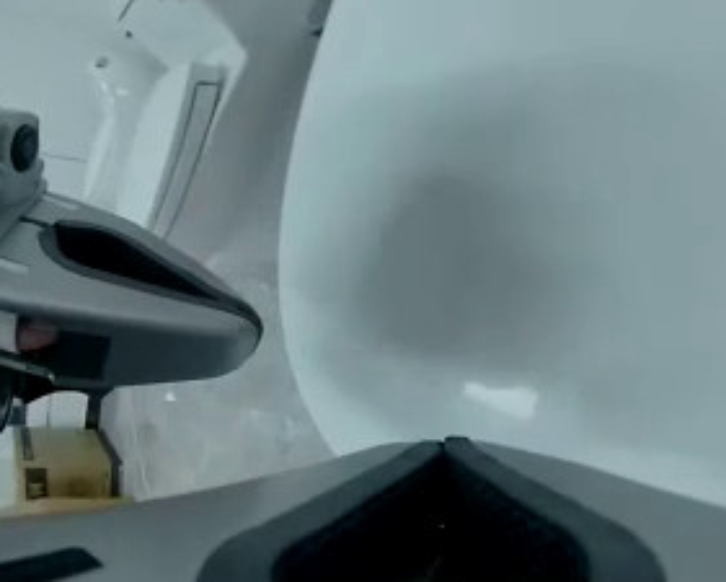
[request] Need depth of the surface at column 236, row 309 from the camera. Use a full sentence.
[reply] The surface at column 236, row 309 is at a depth of 15.9 centimeters.
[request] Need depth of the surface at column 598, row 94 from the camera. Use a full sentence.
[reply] The surface at column 598, row 94 is at a depth of 13.9 centimeters.
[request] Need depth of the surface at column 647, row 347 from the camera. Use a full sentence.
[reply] The surface at column 647, row 347 is at a depth of 12.1 centimeters.
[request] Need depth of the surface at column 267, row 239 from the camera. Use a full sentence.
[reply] The surface at column 267, row 239 is at a depth of 95.9 centimeters.
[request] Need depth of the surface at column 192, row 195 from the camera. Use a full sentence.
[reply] The surface at column 192, row 195 is at a depth of 70.4 centimeters.
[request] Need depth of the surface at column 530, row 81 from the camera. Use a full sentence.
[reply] The surface at column 530, row 81 is at a depth of 16.3 centimeters.
